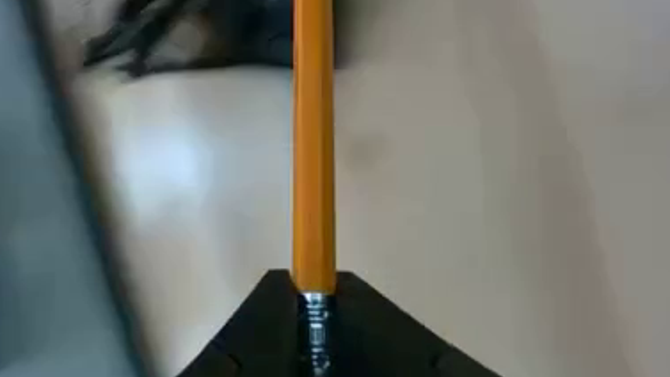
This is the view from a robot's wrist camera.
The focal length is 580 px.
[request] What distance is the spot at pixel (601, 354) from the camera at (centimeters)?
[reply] Looks like 28.1 cm.
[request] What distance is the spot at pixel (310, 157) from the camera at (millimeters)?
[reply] 96 mm or so.
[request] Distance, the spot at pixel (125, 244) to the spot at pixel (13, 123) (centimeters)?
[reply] Somewhere around 199.2 cm.
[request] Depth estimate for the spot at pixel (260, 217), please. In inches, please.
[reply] The camera is 14.7 in from the spot at pixel (260, 217).
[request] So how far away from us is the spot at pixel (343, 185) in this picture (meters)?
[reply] 0.334 m, roughly.
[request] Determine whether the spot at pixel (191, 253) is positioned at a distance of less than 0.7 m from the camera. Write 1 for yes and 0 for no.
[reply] 1
